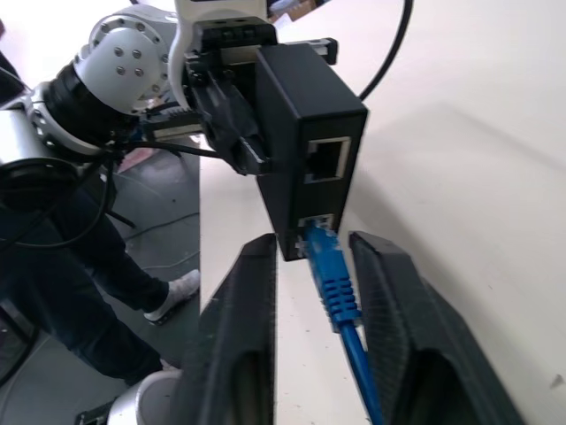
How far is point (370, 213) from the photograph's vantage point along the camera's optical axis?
242 millimetres

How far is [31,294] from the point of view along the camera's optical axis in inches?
29.38

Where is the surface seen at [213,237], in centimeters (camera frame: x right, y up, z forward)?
(-5.7, -2.2, 30.6)

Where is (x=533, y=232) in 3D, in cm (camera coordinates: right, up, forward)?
(13.8, -1.1, 18.7)

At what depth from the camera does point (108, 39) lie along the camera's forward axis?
19.6cm

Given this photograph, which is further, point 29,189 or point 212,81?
point 29,189

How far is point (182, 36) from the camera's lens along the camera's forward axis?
164 millimetres

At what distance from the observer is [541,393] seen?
144 millimetres

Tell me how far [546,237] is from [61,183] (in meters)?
0.301

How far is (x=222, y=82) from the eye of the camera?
142mm

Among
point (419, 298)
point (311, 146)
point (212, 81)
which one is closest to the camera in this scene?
point (419, 298)

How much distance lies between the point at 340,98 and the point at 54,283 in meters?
0.869

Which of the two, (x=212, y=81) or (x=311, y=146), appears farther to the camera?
(x=212, y=81)

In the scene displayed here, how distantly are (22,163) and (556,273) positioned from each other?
313mm

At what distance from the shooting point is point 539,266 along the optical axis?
175 millimetres

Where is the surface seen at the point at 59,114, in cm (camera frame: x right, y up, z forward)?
(-14.0, 6.2, 22.0)

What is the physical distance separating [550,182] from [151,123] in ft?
0.789

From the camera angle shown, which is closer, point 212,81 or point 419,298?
point 419,298

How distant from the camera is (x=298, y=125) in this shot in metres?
0.090

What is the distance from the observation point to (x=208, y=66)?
0.155 metres

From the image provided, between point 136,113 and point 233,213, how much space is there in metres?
0.120

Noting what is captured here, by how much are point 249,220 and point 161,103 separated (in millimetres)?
117

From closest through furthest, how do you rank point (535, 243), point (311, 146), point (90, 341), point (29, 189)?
point (311, 146) < point (535, 243) < point (29, 189) < point (90, 341)
